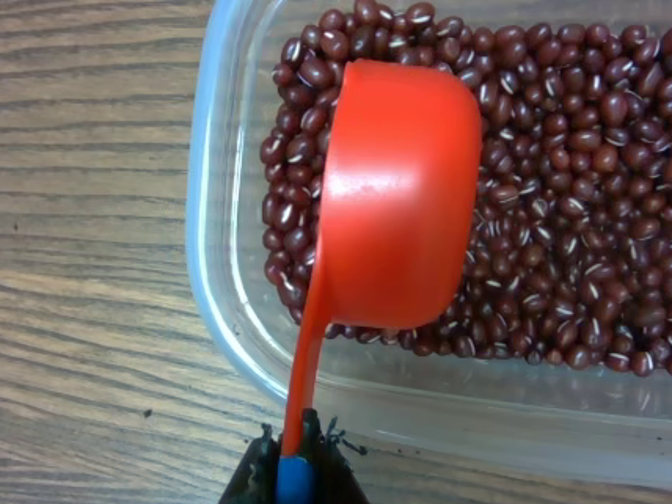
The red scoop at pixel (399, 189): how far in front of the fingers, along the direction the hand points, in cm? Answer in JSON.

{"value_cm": 2.4}

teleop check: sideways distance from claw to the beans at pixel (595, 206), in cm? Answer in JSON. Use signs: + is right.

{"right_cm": 8.2}

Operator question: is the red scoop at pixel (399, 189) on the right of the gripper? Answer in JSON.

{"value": true}

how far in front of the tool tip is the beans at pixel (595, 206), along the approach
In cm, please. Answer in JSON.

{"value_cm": 7.0}

